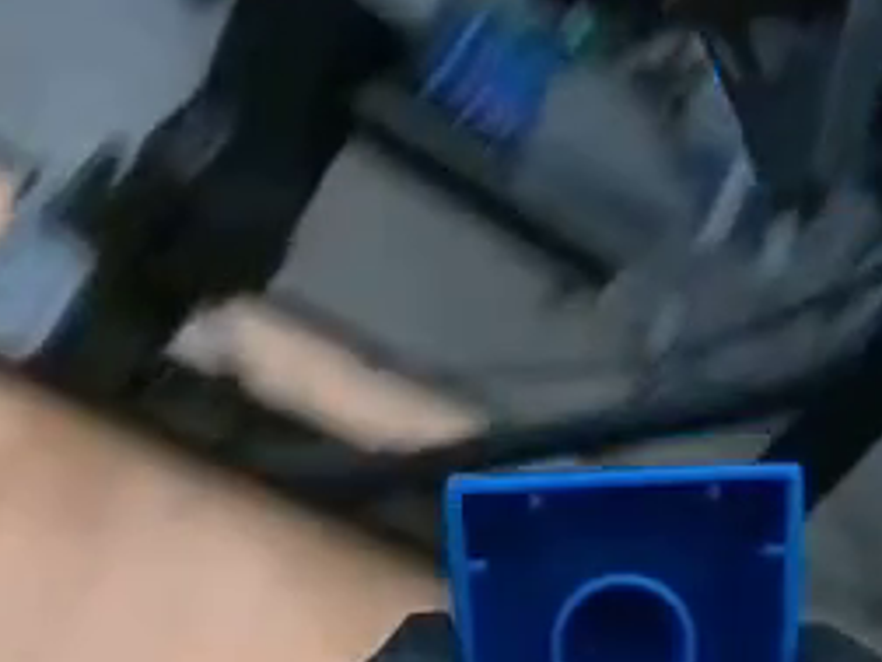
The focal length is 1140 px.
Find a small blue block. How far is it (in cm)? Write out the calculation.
Location: (624, 569)
Opposite edges: (463, 653), (796, 642)
Apparent size = sqrt((796 - 463)^2 + (653 - 642)^2) = 333 px
True size ≈ 2.9 cm
Depth = focal length * true size / apparent size = 1140 * 2.9 / 333 = 9.9 cm
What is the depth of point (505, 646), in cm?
10.3
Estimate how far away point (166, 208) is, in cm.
54.2
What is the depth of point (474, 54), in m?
1.22
